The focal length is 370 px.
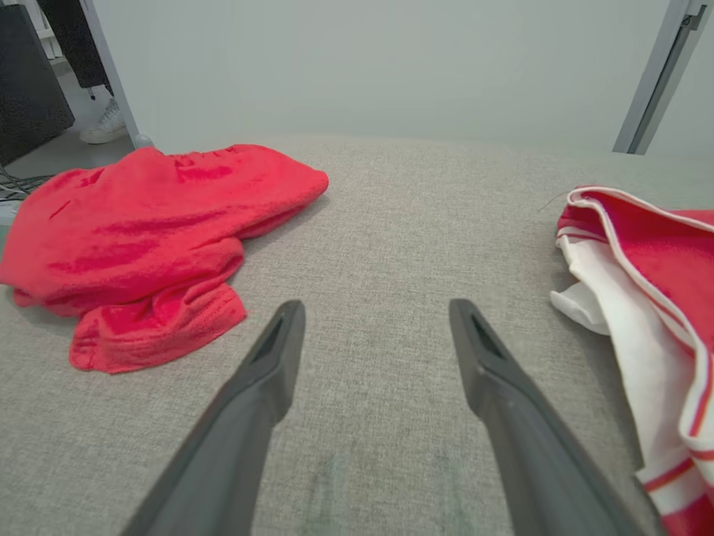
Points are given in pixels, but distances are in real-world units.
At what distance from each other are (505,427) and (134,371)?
0.617 ft

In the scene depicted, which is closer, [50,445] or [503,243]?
[50,445]

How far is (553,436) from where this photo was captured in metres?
0.06

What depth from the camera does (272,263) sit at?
0.796 ft

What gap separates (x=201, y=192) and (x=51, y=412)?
0.15 m

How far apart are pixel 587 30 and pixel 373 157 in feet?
1.49

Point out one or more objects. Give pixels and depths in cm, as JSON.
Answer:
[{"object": "crumpled garment", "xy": [148, 222], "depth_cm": 21.8}]

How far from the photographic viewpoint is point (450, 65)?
598 mm

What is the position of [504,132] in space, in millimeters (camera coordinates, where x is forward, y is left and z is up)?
(648, -270, 248)

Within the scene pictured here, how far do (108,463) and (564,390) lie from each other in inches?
8.04

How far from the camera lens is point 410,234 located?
256mm

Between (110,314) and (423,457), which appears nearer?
(423,457)

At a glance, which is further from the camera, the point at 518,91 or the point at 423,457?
the point at 518,91

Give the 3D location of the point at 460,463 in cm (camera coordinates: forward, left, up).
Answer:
(14.9, -4.2, -8.0)

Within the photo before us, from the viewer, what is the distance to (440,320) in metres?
0.20

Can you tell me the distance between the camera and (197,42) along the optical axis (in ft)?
2.16

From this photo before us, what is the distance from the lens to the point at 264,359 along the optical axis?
0.279ft

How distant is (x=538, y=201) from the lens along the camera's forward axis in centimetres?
28.3
